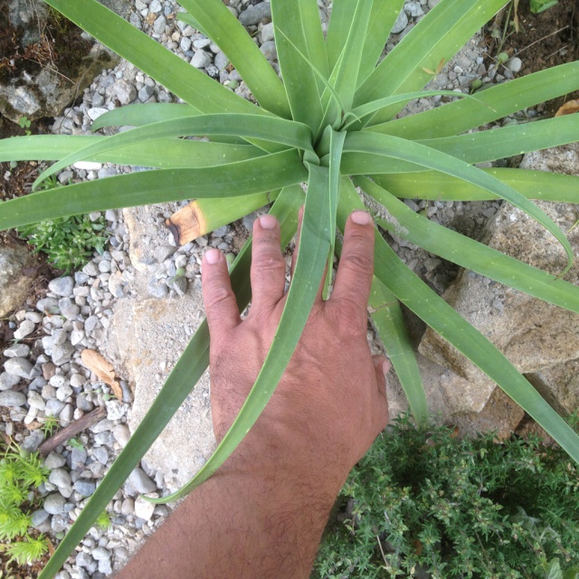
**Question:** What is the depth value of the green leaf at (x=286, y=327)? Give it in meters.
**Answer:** 0.404 meters

